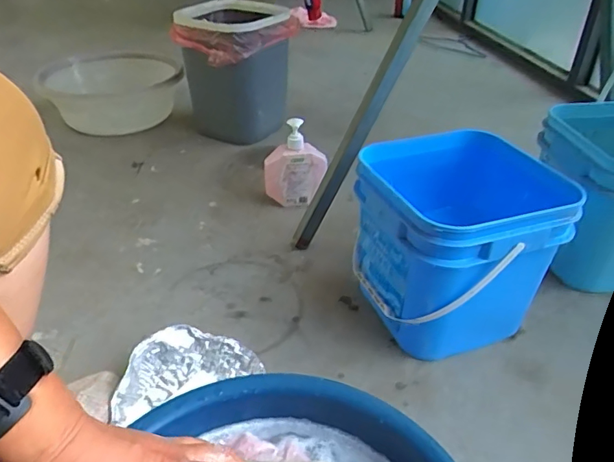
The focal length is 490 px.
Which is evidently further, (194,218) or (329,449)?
(194,218)

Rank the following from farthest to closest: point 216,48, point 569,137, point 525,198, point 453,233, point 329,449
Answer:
1. point 216,48
2. point 569,137
3. point 525,198
4. point 453,233
5. point 329,449

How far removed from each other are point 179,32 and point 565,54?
203.7 cm

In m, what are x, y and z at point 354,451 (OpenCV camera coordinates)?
(0.048, 0.223, 0.497)

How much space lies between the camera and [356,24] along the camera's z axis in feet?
8.083

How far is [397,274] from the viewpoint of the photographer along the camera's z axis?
0.671 meters

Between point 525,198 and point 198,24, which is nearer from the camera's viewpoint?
point 525,198

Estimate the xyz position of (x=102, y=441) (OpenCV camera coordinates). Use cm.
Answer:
(-12.2, 12.5, 29.3)

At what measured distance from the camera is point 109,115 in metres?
1.259

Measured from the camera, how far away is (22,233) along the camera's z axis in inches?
14.15

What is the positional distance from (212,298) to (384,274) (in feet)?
0.914

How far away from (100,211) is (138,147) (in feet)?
1.114

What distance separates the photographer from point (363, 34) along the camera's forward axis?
2369 mm

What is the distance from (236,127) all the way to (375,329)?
0.712 m

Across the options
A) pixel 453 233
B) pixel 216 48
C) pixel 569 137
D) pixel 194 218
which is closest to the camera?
pixel 453 233

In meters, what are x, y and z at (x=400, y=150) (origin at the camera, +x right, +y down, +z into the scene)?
(0.147, -0.126, 0.771)

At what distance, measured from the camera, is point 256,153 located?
1231mm

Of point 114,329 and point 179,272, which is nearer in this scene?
point 114,329

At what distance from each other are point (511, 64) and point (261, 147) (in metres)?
1.380

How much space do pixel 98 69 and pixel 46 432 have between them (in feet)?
4.396

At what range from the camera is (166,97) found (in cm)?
131.5

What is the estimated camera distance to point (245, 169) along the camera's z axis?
1202 millimetres

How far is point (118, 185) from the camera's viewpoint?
41.61 inches
